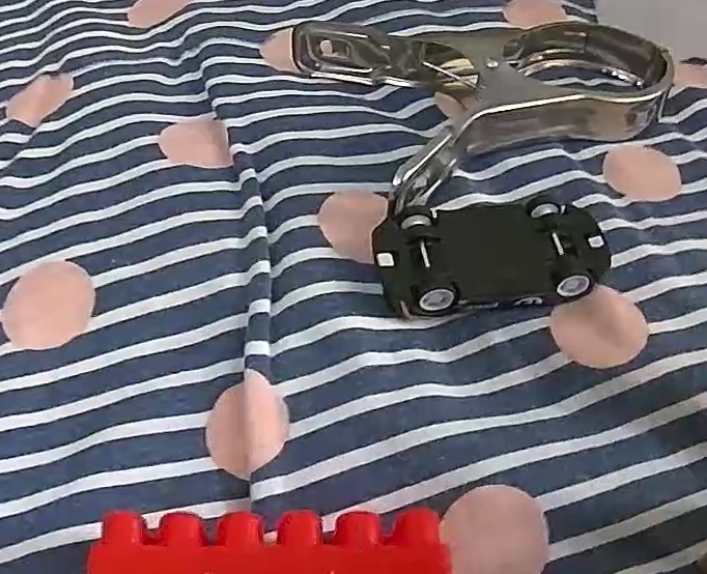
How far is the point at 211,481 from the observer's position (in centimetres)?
16.9

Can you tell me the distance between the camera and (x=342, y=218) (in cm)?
21.5

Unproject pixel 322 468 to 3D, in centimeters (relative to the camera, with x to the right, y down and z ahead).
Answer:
(-0.7, 4.1, 17.0)

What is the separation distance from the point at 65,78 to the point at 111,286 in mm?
100

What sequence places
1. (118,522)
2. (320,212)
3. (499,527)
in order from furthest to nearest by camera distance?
1. (320,212)
2. (499,527)
3. (118,522)

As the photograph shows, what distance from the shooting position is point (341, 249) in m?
0.21

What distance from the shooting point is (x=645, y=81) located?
0.848 ft

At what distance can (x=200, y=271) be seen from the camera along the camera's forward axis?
0.664ft

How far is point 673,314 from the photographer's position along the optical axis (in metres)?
0.20

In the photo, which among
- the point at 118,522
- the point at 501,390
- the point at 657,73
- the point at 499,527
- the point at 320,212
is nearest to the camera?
the point at 118,522

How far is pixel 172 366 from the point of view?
0.19m

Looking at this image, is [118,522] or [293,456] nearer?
[118,522]

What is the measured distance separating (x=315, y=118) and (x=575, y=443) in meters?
0.13

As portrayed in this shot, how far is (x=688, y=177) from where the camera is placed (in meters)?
0.24

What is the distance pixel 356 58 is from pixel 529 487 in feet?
0.52

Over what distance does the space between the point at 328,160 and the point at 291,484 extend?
104mm

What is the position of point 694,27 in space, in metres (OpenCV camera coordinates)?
(0.133, -0.106, 0.268)

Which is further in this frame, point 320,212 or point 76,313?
point 320,212

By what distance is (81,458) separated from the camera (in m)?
0.17

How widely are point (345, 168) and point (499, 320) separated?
6.6 cm

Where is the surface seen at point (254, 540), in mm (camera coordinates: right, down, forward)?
(-18, 47, 135)

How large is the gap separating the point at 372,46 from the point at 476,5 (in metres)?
0.06
